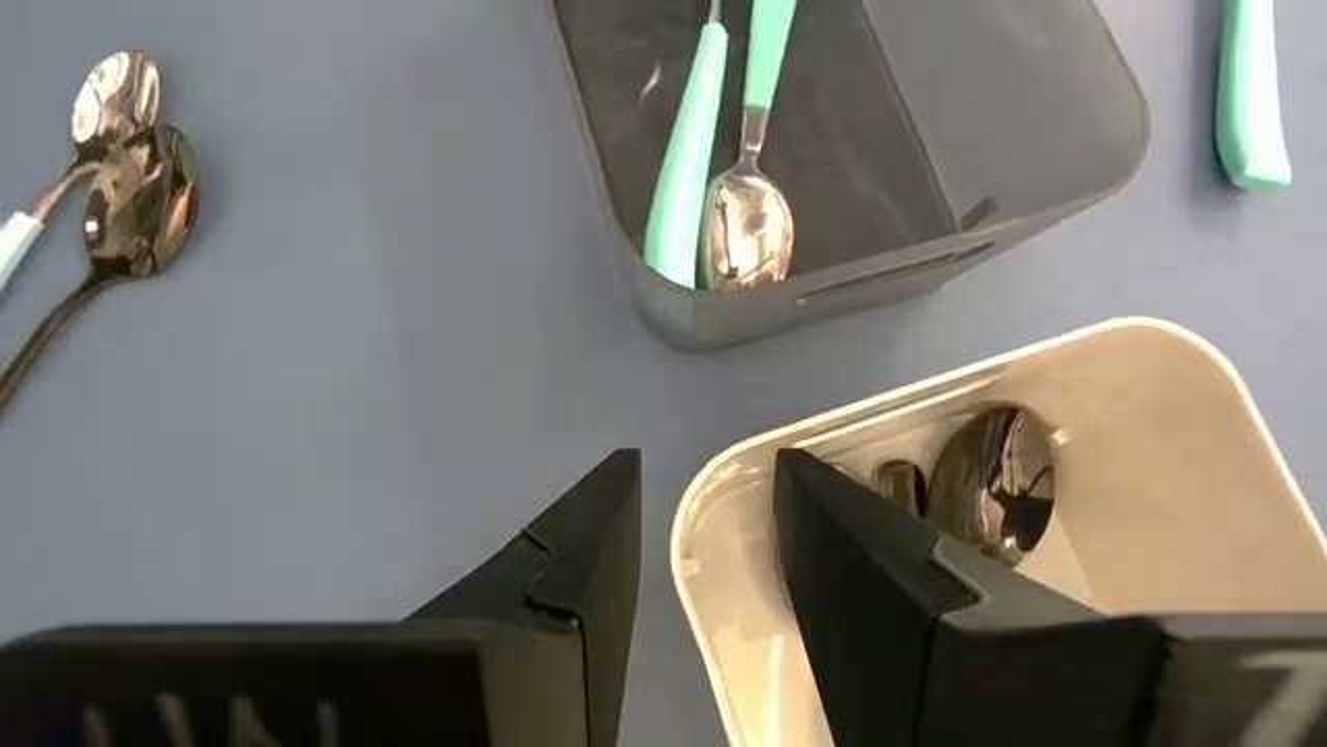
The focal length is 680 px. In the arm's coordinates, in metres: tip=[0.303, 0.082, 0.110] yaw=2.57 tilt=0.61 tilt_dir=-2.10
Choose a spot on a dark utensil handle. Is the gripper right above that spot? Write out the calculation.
Dark utensil handle: pixel (98, 281)
Going straight down, the gripper lands at: (713, 509)
Error right in the picture ≈ -0.208 m
Error up in the picture ≈ 0.079 m
Picture right, in the arm's axes = (cos(yaw), sin(yaw)) = (cos(2.57), sin(2.57)) = (-0.841, 0.541)
Picture up, in the arm's axes = (-sin(yaw), cos(yaw)) = (-0.541, -0.841)
Move = error right × picture right + error up × picture up = -0.208 × (-0.841, 0.541) + 0.079 × (-0.541, -0.841) = (0.132, -0.179) m
Target = tip + move = (0.303, 0.082) + (0.132, -0.179) = (0.435, -0.097) m
Distance to move = √(0.132² + (-0.179)²) = 0.222 m
Lined up (within 0.02 m)? 0.222 ≥ 0.02, so no
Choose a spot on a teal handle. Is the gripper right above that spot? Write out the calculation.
Teal handle: pixel (1251, 137)
Going straight down, the gripper lands at: (713, 509)
Error right in the picture ≈ 0.206 m
Error up in the picture ≈ 0.141 m
Picture right, in the arm's axes = (cos(yaw), sin(yaw)) = (cos(2.57), sin(2.57)) = (-0.841, 0.541)
Picture up, in the arm's axes = (-sin(yaw), cos(yaw)) = (-0.541, -0.841)
Move = error right × picture right + error up × picture up = 0.206 × (-0.841, 0.541) + 0.141 × (-0.541, -0.841) = (-0.250, -0.007) m
Target = tip + move = (0.303, 0.082) + (-0.250, -0.007) = (0.053, 0.075) m
Distance to move = √((-0.250)² + (-0.007)²) = 0.250 m
Lined up (within 0.02 m)? 0.250 ≥ 0.02, so no
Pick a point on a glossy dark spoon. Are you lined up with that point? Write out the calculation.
Glossy dark spoon: pixel (992, 478)
Going straight down, the gripper lands at: (713, 509)
Error right in the picture ≈ 0.084 m
Error up in the picture ≈ 0.011 m
Picture right, in the arm's axes = (cos(yaw), sin(yaw)) = (cos(2.57), sin(2.57)) = (-0.841, 0.541)
Picture up, in the arm's axes = (-sin(yaw), cos(yaw)) = (-0.541, -0.841)
Move = error right × picture right + error up × picture up = 0.084 × (-0.841, 0.541) + 0.011 × (-0.541, -0.841) = (-0.077, 0.036) m
Target = tip + move = (0.303, 0.082) + (-0.077, 0.036) = (0.226, 0.118) m
Distance to move = √((-0.077)² + 0.036²) = 0.085 m
Lined up (within 0.02 m)? 0.085 ≥ 0.02, so no
